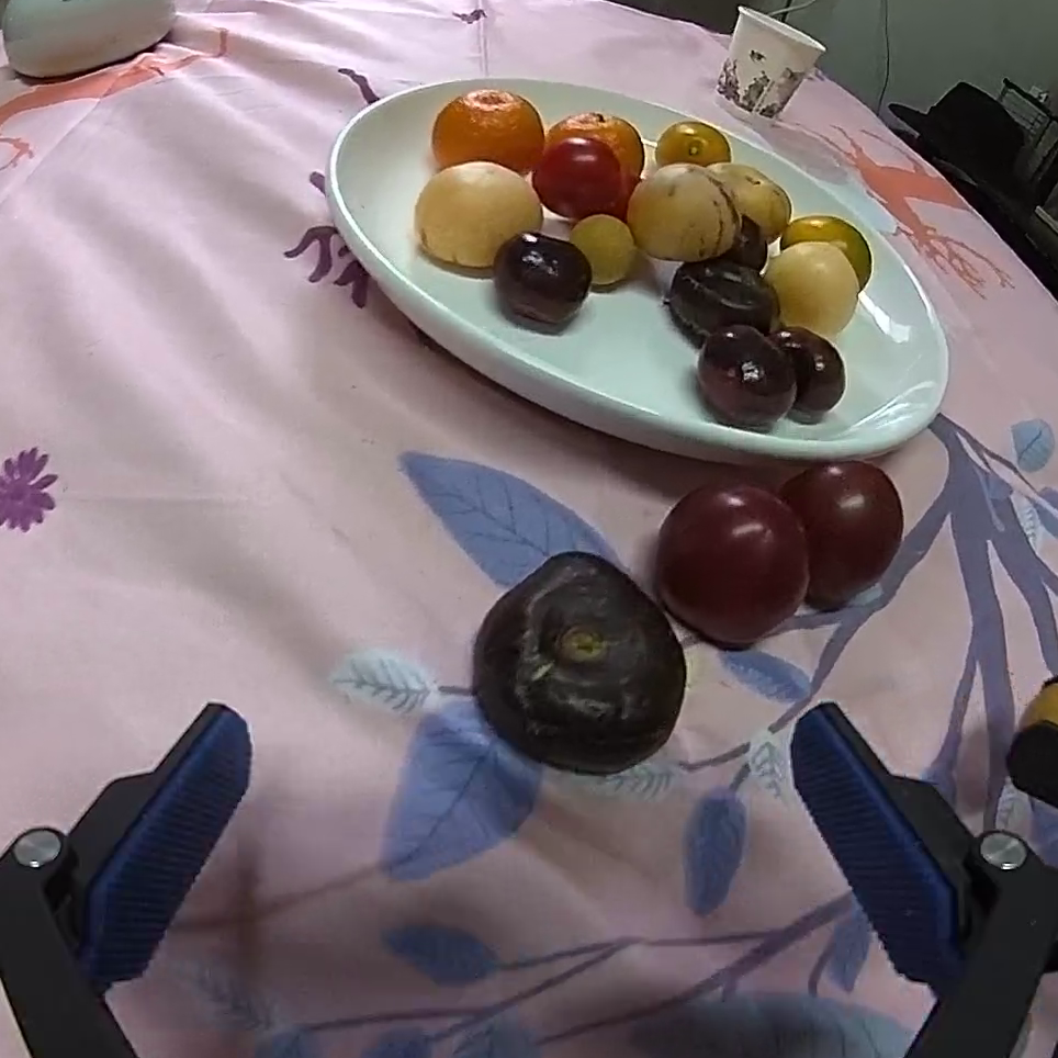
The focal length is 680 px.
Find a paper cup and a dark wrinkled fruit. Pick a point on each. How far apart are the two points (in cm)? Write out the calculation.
Paper cup: pixel (771, 58), depth ≈ 38.5 cm
Dark wrinkled fruit: pixel (582, 673), depth ≈ 13.4 cm
Difference in the image plane ≈ 40.5 cm
Depth difference = 38.5 - 13.4 = 25.1 cm
Total distance = √(difference in the image plane² + depth difference²) = √(40.5² + 25.1²) = 47.6 cm
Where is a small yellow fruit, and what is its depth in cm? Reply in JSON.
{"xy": [472, 207], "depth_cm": 21.0}
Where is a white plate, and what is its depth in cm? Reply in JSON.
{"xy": [618, 371], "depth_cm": 21.2}
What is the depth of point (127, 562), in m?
0.15
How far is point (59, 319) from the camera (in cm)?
18.5
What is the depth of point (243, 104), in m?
0.30
